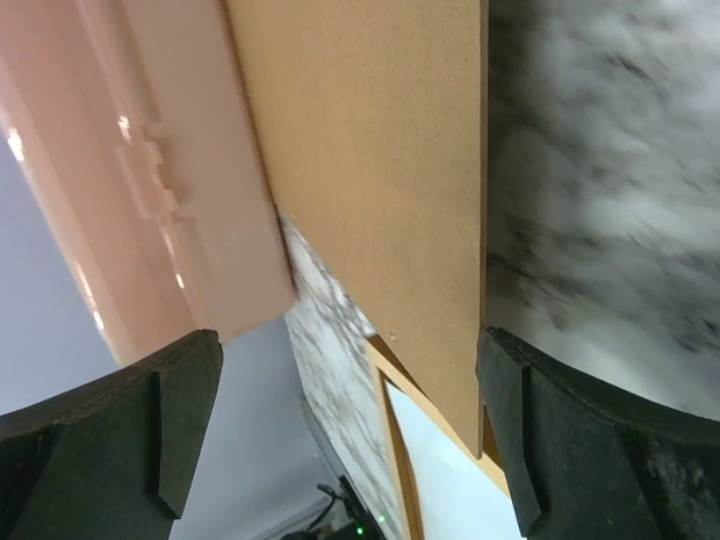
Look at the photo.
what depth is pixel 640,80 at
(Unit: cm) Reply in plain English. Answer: Estimated at 10.5 cm.
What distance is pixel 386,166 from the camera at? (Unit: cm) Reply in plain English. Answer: I'd estimate 18.5 cm.
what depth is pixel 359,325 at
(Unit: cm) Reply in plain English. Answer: That's 38.1 cm.
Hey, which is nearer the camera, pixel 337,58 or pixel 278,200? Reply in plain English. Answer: Looks like pixel 337,58.
